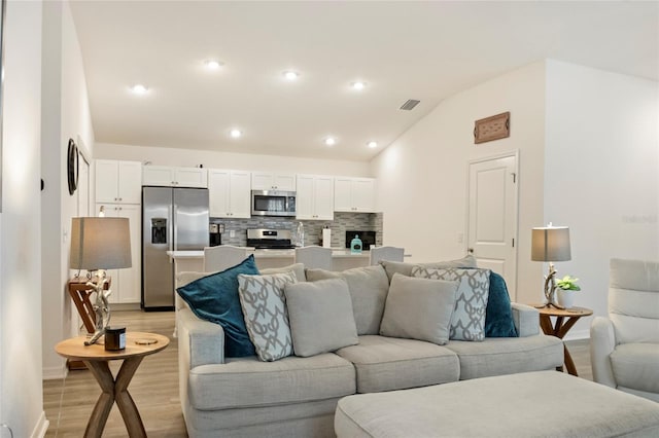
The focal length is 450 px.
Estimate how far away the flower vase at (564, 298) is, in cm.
355.5
